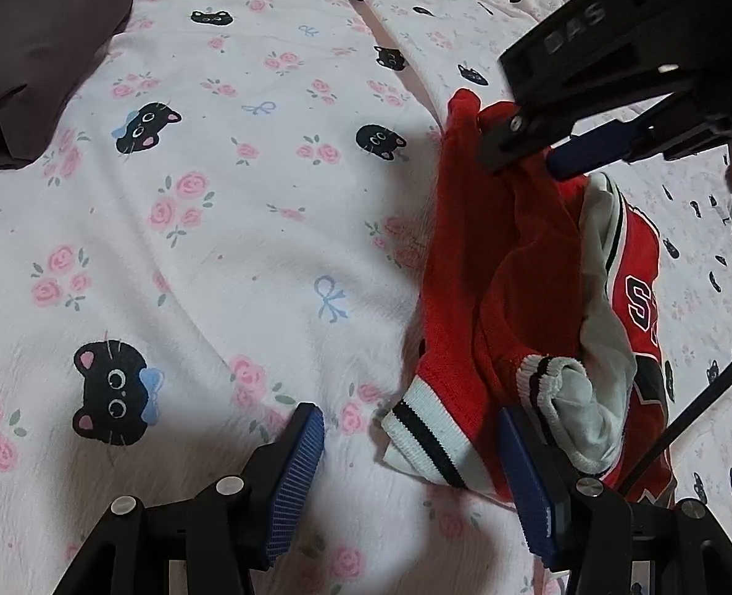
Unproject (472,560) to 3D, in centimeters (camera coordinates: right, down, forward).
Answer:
(3.6, 9.3, 10.7)

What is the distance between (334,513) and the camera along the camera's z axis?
103mm

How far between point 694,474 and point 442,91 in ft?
1.20

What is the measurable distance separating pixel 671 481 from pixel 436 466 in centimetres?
11.6

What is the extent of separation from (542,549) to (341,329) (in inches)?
3.81

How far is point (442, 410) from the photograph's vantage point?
0.11 m

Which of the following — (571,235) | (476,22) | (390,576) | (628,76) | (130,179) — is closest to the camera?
(628,76)

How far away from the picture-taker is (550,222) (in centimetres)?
15.4

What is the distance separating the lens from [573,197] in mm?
182

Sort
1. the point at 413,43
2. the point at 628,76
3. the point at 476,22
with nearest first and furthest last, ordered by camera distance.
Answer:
the point at 628,76 → the point at 413,43 → the point at 476,22

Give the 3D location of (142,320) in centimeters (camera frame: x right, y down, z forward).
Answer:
(-7.2, 0.6, 10.7)

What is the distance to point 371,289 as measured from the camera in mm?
148

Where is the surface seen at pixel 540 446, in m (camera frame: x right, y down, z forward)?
(0.046, 0.040, 0.088)

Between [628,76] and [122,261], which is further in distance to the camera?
[122,261]

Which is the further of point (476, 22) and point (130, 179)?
point (476, 22)

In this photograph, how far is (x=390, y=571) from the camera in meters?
0.10

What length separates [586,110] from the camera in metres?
0.10

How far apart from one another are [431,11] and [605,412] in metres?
0.44

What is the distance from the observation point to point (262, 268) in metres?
0.13

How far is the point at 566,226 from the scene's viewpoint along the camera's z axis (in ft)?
0.50

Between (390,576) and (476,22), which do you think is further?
(476,22)

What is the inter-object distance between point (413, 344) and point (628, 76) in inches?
4.74

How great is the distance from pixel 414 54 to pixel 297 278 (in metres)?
0.24
